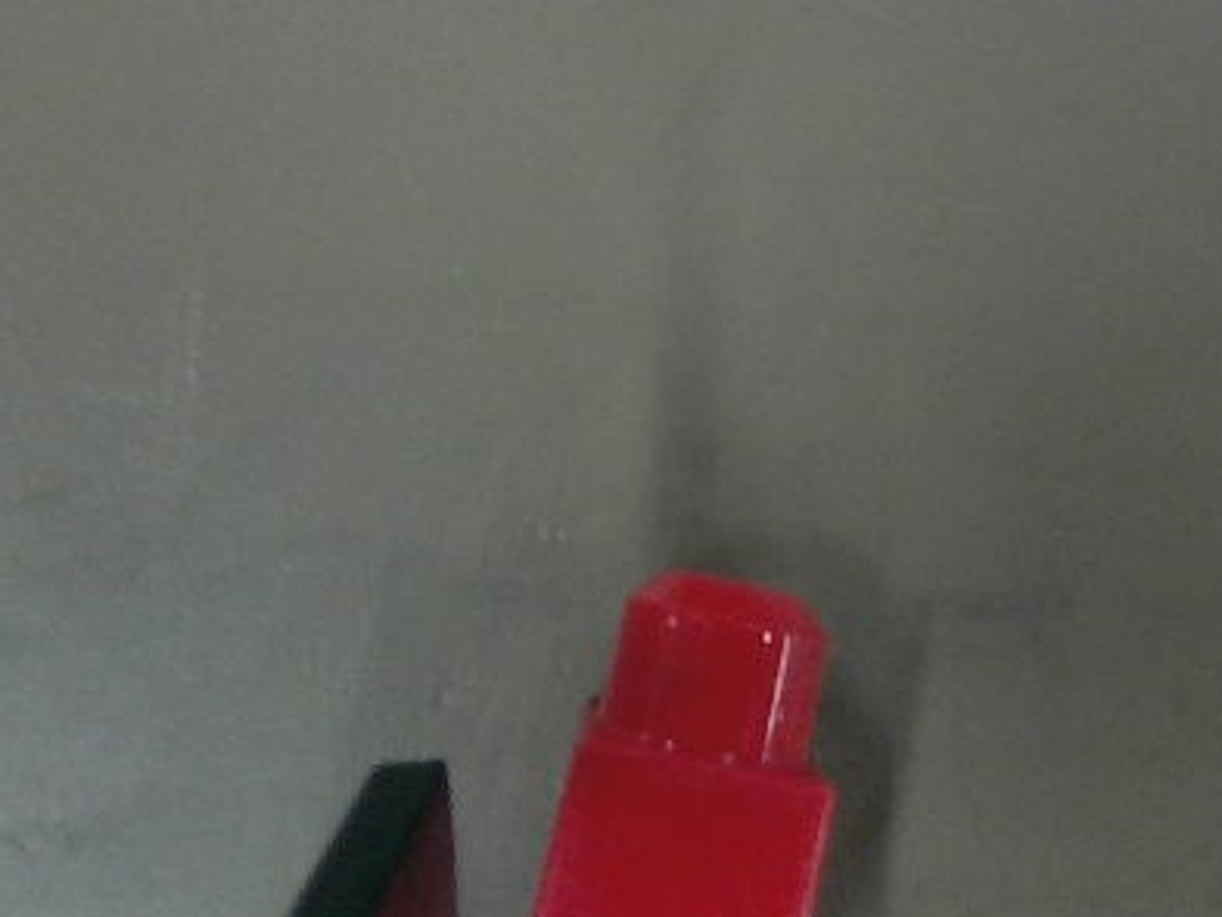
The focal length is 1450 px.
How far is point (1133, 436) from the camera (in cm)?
21.1
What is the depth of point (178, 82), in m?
0.202
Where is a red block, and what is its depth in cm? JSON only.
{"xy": [679, 887], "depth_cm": 16.7}
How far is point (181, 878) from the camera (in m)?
0.189
